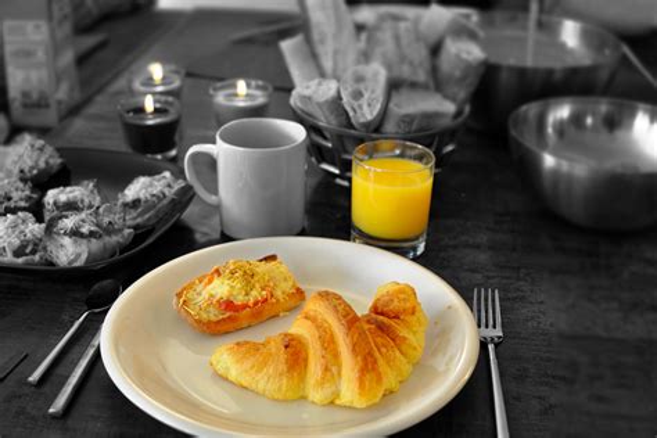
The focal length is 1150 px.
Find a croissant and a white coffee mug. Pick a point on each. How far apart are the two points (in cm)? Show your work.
Croissant: pixel (333, 349), depth ≈ 76.2 cm
White coffee mug: pixel (257, 176), depth ≈ 92.1 cm
Difference across the image ≈ 13.5 cm
Depth difference = 92.1 - 76.2 = 15.9 cm
Distance = sqrt(difference across the image^2 + depth difference^2) = sqrt(13.5^2 + 15.9^2) = 20.9 cm
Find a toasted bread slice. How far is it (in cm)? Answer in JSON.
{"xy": [239, 295], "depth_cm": 82.6}
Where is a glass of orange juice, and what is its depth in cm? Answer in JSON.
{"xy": [391, 196], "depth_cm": 90.9}
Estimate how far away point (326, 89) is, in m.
1.002
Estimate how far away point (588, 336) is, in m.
0.655
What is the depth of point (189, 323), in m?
0.825
